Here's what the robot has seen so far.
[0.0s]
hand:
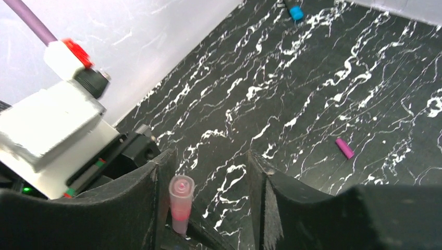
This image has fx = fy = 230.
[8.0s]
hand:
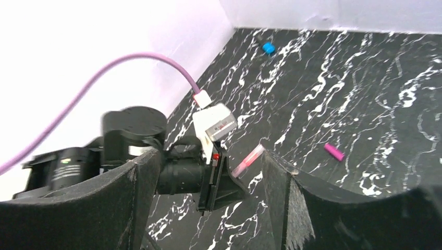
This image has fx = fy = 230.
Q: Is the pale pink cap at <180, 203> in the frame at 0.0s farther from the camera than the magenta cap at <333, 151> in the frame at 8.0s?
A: no
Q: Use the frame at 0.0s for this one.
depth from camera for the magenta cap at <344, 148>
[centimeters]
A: 42.0 cm
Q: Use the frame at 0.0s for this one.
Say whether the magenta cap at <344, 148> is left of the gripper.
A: no
